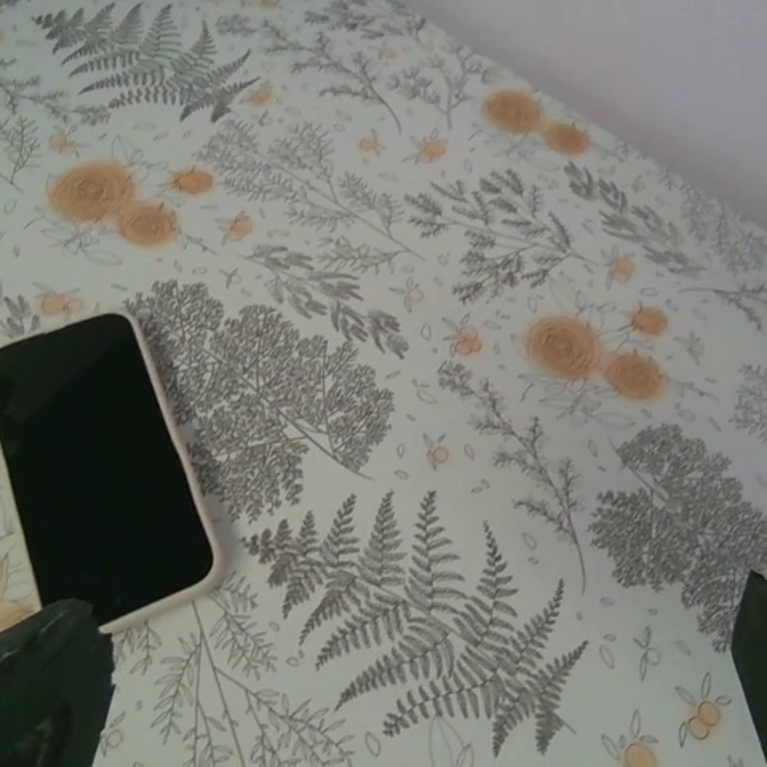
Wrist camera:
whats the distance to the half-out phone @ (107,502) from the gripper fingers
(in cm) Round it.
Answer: ~25 cm
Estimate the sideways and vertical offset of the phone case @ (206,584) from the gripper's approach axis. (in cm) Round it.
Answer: 10 cm to the left, 13 cm down
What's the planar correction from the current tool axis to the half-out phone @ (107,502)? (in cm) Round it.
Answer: 14 cm to the left, 10 cm down
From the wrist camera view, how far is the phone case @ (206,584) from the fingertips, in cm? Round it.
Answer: ~22 cm
